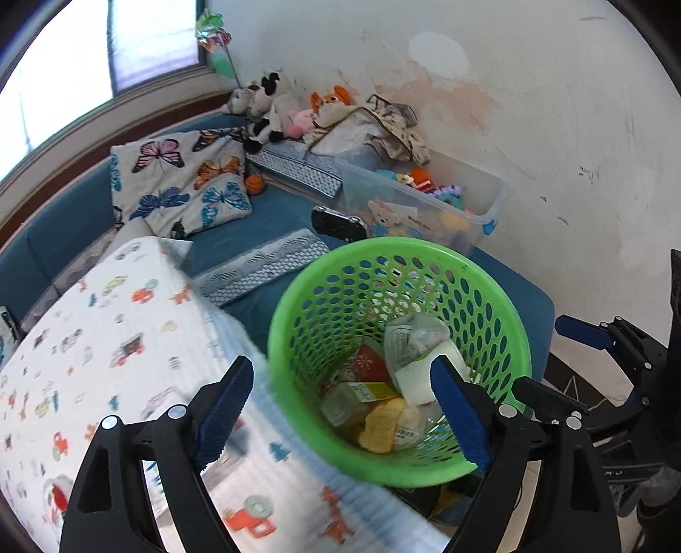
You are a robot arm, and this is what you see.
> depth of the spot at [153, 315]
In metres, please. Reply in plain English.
From where the picture was taken, the spot at [153, 315] is about 0.250 m away.
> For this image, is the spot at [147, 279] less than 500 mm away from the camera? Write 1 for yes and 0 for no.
1
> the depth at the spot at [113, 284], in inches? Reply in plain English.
The spot at [113, 284] sits 11.0 in from the camera.
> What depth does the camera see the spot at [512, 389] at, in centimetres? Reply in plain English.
In camera coordinates, the spot at [512, 389] has a depth of 12.7 cm.
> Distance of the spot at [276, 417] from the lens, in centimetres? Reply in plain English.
Measured from the camera, the spot at [276, 417] is 18.9 cm away.
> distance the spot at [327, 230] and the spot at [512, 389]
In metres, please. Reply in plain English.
The 3D distance between the spot at [327, 230] and the spot at [512, 389] comes to 0.720 m.
